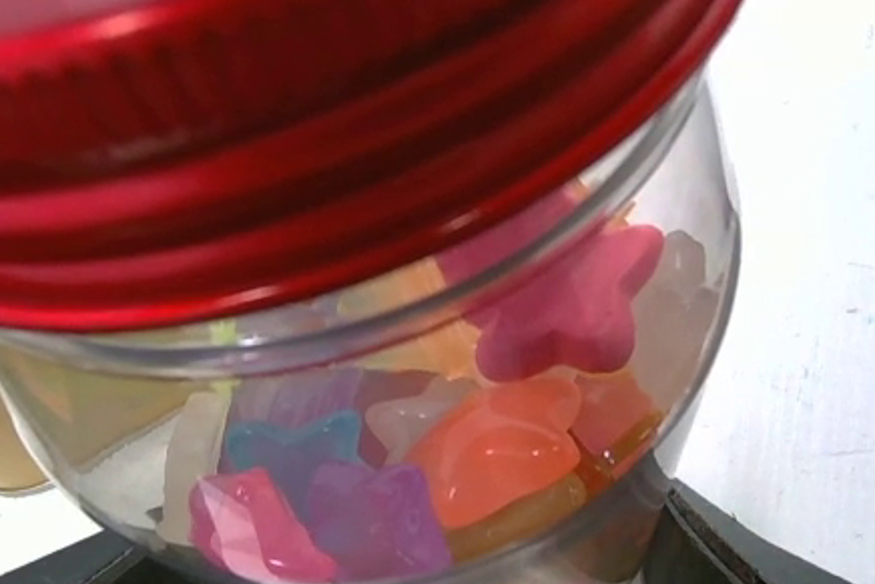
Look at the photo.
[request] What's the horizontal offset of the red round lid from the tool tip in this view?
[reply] left 0.6 centimeters
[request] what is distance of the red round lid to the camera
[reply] 4.4 centimeters
